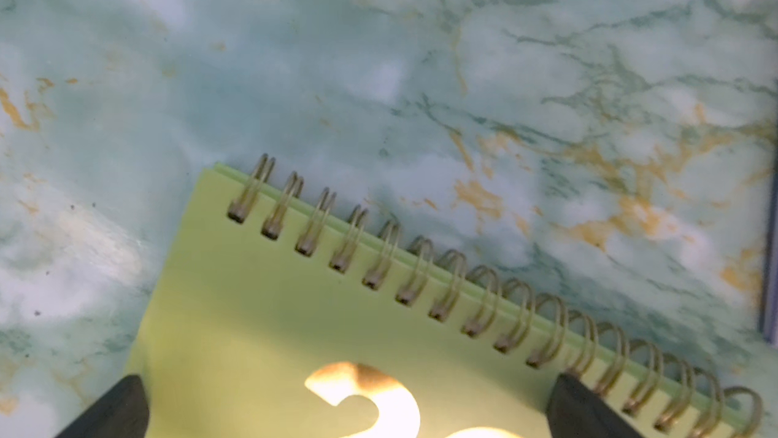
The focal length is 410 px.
Measured sideways from the fingers, the position of the central peach-beige spiral-bound calendar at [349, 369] is 0.1 inches right.
The axial distance from the jaws to the central peach-beige spiral-bound calendar is 0.3 inches.
